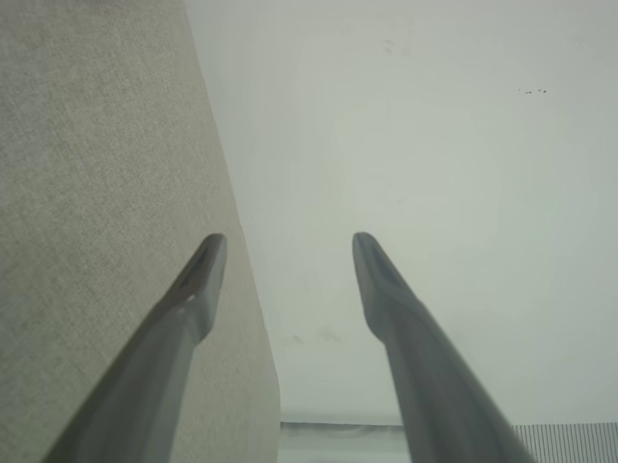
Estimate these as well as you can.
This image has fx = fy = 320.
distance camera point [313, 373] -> Point [313, 373] sits about 106.0cm away.
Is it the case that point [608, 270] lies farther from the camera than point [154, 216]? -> yes
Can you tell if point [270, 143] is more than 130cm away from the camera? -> no
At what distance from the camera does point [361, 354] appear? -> Looks like 99.7cm.
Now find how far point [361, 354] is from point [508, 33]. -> I'd say 86.8cm.
